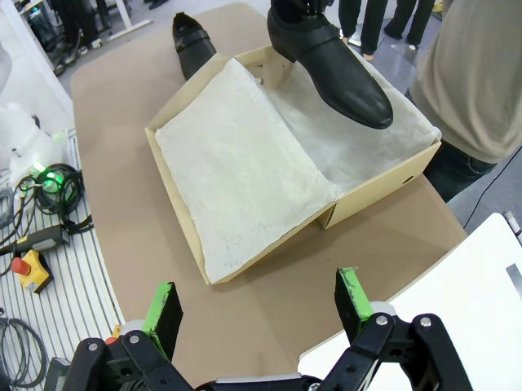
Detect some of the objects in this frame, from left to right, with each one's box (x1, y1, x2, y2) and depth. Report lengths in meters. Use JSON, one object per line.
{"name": "cardboard shoe box", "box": [145, 46, 440, 283], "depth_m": 0.540}
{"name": "white wrapping paper", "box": [156, 59, 341, 283], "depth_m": 0.447}
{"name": "white wrapping paper", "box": [268, 61, 440, 191], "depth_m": 0.532}

